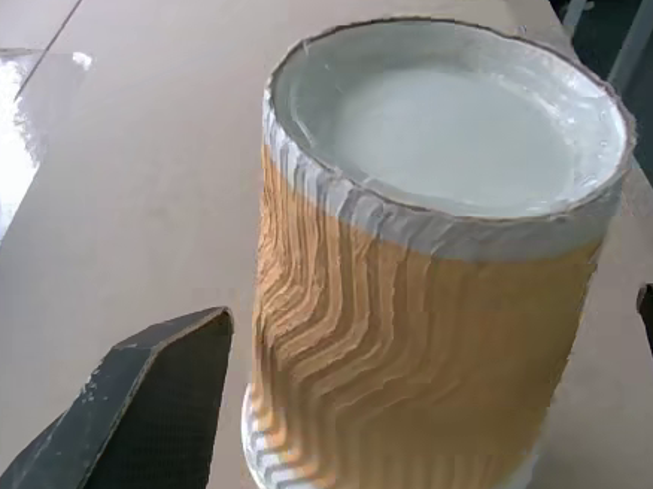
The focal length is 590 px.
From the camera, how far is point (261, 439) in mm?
110

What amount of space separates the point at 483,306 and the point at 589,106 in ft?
0.109

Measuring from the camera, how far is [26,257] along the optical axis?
28.4 centimetres

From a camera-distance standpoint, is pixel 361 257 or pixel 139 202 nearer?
pixel 361 257

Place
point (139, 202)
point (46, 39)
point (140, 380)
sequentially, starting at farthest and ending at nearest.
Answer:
1. point (46, 39)
2. point (139, 202)
3. point (140, 380)

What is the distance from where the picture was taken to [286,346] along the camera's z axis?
0.306 feet

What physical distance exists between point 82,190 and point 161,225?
5.2 cm

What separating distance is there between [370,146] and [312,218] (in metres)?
0.013

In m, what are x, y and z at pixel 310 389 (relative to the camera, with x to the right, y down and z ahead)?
(-0.002, 0.023, 0.093)

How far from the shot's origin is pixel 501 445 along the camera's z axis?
0.097 meters

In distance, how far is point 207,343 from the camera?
0.289 ft

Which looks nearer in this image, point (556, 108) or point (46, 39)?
point (556, 108)

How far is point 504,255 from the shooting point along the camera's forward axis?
0.256ft

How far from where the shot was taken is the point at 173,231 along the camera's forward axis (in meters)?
0.297

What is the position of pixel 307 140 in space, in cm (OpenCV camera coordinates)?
(-0.2, -1.4, 8.1)

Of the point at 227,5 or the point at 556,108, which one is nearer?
the point at 556,108

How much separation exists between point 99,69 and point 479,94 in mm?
369

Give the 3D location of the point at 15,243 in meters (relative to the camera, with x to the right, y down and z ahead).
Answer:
(-0.145, 0.000, 0.290)

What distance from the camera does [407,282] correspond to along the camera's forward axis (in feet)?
0.259

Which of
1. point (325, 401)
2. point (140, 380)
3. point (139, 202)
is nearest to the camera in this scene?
point (140, 380)

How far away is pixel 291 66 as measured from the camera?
8.8cm

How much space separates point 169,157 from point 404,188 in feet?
0.924
